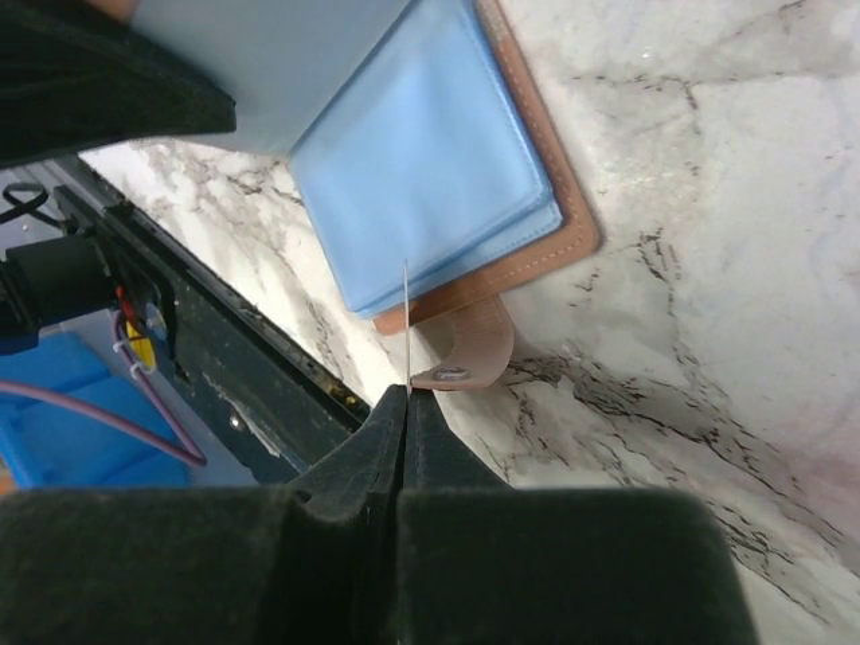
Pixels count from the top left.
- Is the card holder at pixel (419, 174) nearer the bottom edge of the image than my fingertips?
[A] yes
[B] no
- B
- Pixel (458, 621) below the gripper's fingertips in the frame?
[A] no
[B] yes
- B
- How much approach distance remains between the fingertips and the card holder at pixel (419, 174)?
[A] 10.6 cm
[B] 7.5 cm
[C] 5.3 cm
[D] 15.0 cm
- C
